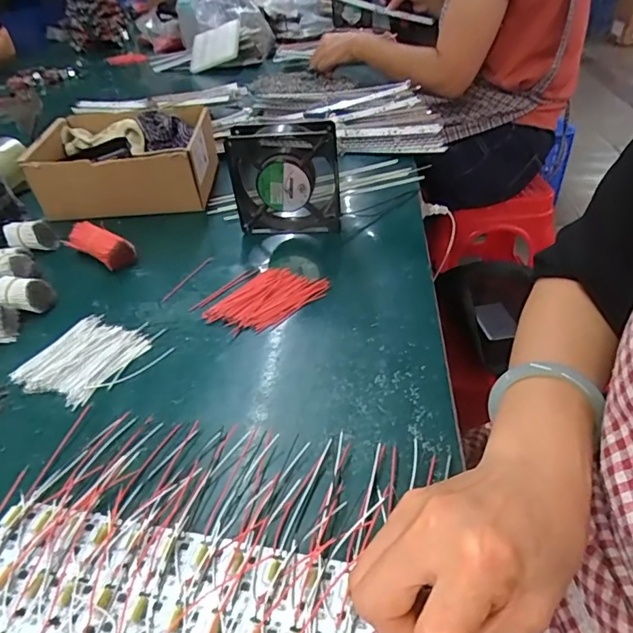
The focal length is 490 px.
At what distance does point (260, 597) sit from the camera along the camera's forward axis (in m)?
0.28

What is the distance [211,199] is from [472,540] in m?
0.57

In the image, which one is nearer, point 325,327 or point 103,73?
point 325,327

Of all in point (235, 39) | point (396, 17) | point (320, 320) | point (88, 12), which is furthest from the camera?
point (88, 12)

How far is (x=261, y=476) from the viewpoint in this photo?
1.101 ft

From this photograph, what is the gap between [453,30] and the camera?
0.96 meters

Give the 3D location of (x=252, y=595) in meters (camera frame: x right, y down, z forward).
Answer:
(-0.036, 0.156, 0.277)

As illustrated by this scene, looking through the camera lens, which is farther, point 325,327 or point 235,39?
point 235,39

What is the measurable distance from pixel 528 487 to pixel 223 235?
455 mm

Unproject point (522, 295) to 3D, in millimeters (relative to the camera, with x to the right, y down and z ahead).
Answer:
(311, -32, 744)

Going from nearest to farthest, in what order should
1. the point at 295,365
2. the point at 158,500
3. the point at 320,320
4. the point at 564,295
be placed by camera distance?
the point at 158,500 < the point at 564,295 < the point at 295,365 < the point at 320,320

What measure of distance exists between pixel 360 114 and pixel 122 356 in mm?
584

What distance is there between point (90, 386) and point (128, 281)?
15.9 centimetres

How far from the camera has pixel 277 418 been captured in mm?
372

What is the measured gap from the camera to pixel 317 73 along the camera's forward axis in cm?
112.0

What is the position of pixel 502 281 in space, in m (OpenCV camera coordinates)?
(0.289, -0.054, 0.764)

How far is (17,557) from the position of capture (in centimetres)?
30.4

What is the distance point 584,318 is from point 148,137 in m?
0.59

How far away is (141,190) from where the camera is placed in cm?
61.9

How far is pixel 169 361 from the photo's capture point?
1.430 feet

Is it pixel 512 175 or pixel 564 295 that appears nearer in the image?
pixel 564 295

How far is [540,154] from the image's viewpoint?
3.523 ft

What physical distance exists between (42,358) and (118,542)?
0.684 feet
